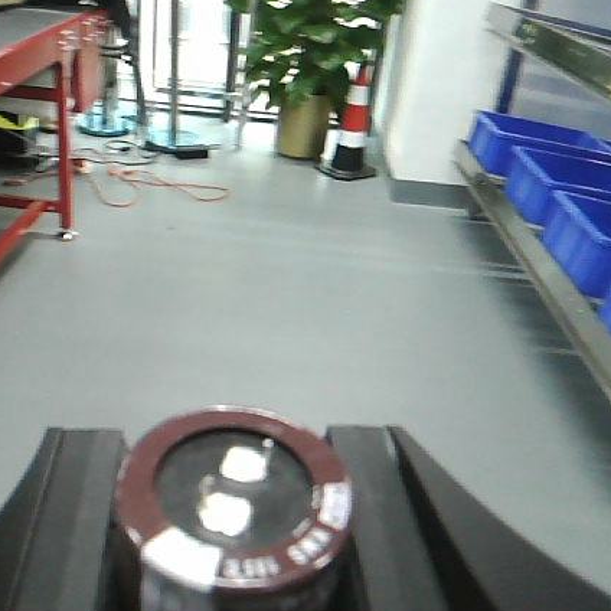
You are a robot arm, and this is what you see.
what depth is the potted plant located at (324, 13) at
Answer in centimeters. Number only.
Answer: 322.3
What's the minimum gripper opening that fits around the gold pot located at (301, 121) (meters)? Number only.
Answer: 0.237
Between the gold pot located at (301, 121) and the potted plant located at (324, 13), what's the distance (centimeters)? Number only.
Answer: 49.1
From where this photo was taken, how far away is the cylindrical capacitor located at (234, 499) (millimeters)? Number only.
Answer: 93
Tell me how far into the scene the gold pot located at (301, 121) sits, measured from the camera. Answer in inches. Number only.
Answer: 135.6
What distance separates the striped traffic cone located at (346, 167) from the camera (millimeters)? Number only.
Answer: 3354
